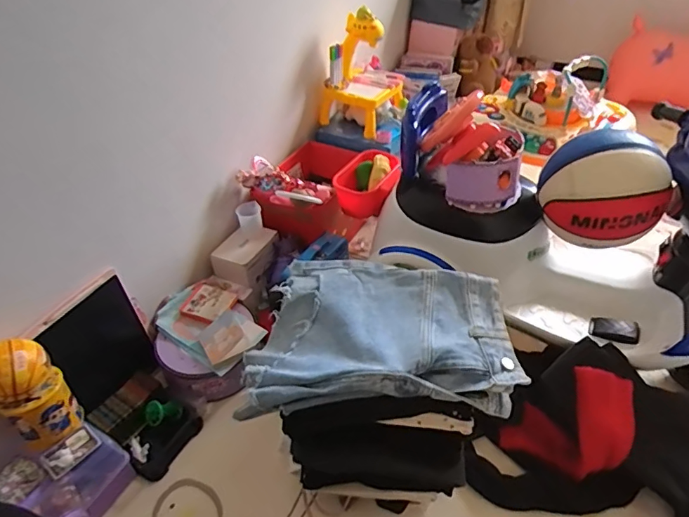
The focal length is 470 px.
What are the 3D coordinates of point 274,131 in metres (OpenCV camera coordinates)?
(-0.168, -0.306, 1.123)

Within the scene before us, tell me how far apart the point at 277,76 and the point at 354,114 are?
0.35 metres

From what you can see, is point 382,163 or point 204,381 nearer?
point 204,381

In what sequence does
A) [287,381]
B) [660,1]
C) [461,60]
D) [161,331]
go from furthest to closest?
[660,1] → [461,60] → [161,331] → [287,381]

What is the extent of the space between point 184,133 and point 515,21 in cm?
150.3

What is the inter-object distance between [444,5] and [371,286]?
126.3cm

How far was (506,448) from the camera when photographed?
2.734 feet

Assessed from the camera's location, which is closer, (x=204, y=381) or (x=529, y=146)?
(x=204, y=381)

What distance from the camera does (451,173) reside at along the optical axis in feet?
2.68

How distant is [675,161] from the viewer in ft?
2.56

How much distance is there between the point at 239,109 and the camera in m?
0.98

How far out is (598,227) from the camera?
2.421ft

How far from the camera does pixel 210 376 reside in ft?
2.95

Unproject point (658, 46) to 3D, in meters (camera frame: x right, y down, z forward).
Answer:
(1.094, -0.738, 1.621)

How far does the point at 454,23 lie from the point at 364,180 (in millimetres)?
886

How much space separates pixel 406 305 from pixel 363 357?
0.399 ft

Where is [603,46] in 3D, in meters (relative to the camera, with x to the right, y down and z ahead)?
(1.185, -0.968, 2.127)

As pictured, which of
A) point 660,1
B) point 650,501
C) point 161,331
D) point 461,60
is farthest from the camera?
point 660,1

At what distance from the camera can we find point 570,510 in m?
0.76

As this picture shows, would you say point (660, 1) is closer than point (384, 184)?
No

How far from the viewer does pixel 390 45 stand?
1.61 m

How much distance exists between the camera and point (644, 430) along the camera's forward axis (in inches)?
29.96

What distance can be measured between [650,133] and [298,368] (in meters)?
1.60
